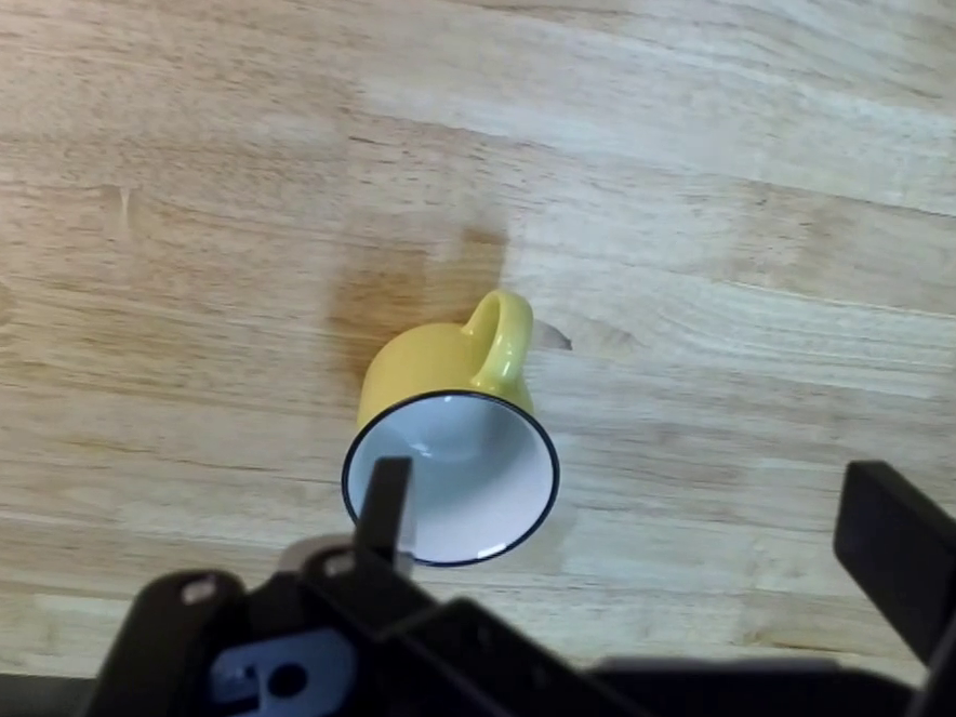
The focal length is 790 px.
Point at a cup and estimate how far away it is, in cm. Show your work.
Pixel: (447, 414)
Endpoints: (423, 325), (465, 564)
Apparent size = √((465 - 423)² + (564 - 325)²) = 243 px
Real size ≈ 11.7 cm
Depth = focal length × real size / apparent size = 790 × 11.7 / 243 = 38.0 cm
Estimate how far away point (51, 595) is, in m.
0.472
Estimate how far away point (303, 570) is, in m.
0.113
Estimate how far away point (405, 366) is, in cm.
36.3
